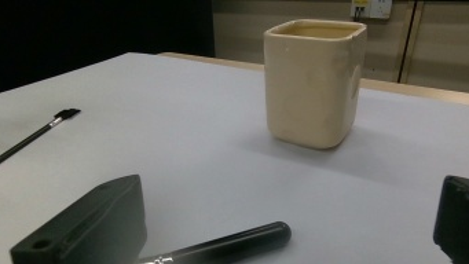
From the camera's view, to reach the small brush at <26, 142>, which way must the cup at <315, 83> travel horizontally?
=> left
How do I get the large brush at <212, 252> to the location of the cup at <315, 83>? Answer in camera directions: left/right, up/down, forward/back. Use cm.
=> right: 7.8; up: 12.6; forward: 7.2
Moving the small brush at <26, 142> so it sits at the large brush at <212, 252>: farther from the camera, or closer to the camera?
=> closer
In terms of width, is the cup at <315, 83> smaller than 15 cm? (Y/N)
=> Y
